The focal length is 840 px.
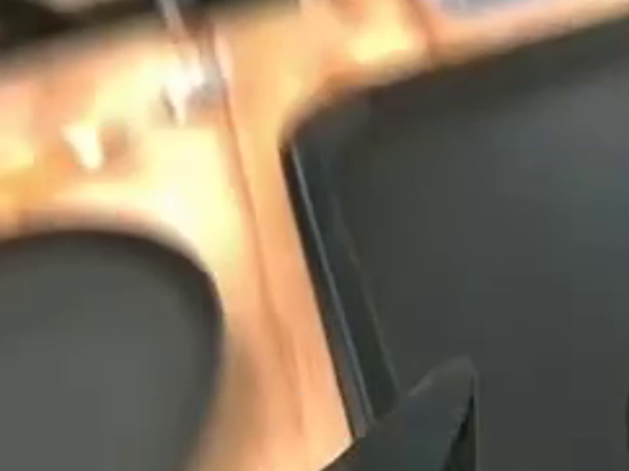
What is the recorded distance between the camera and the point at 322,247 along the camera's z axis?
0.430 metres

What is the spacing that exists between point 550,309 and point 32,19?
516mm

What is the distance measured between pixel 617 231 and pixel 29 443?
0.284 metres

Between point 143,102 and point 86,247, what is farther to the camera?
point 143,102

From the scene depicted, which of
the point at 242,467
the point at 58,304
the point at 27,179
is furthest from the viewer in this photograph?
the point at 27,179

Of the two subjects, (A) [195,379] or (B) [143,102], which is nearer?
(A) [195,379]

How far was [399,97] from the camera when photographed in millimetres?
521

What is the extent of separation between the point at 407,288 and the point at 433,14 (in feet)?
0.946

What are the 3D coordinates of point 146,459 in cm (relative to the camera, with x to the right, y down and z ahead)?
(-6.7, 9.3, 36.5)

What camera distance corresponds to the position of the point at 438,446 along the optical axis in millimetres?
78

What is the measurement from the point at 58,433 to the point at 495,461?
0.635 feet

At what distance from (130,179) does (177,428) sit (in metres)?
0.208

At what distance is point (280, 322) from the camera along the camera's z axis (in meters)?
0.410

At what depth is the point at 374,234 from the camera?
17.23 inches

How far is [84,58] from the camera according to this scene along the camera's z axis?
2.261 feet

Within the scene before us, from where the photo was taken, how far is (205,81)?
0.609 meters

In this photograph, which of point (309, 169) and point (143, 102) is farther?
point (143, 102)

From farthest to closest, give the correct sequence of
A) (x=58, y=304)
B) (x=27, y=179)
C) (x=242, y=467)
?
1. (x=27, y=179)
2. (x=58, y=304)
3. (x=242, y=467)

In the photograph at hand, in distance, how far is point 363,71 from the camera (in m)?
0.575

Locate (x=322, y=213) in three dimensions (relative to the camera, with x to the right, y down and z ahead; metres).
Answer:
(0.006, -0.012, 0.453)

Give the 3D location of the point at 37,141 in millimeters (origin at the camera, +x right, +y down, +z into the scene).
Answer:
(-178, -63, 604)

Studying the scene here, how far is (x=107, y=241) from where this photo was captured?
489mm

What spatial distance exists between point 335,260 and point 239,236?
69 millimetres
